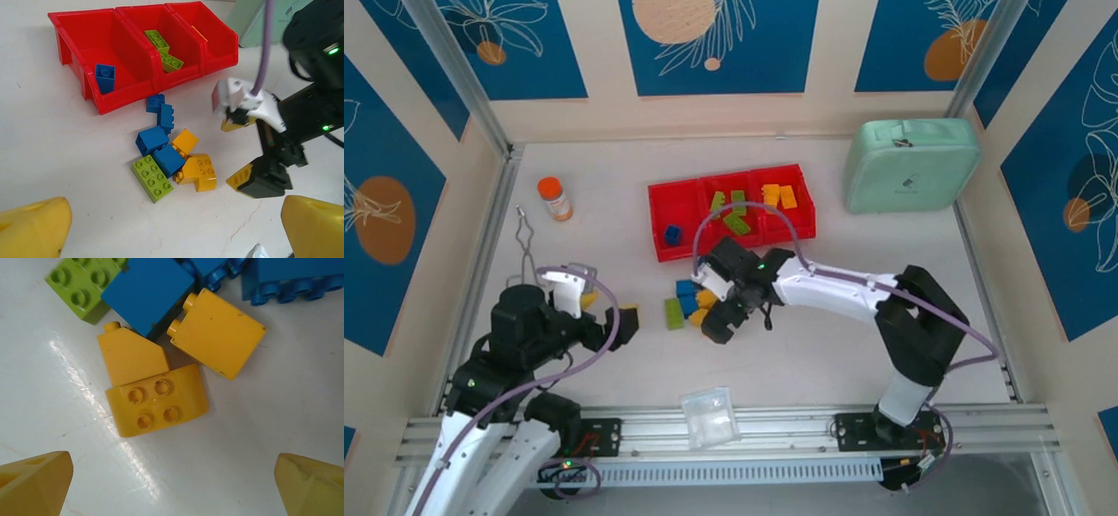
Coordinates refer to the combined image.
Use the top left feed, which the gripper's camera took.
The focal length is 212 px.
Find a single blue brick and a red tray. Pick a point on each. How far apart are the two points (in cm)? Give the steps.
Single blue brick: pixel (105, 78), depth ≈ 34.3 cm
Red tray: pixel (124, 97), depth ≈ 34.2 cm
Difference across the image ≈ 4.4 cm
Depth difference = 34.3 - 34.2 = 0.1 cm
Straight-line distance = √(difference across the image² + depth difference²) = √(4.4² + 0.1²) = 4.4 cm
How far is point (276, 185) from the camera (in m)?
0.242
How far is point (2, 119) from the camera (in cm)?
30.1
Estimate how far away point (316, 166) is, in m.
0.448
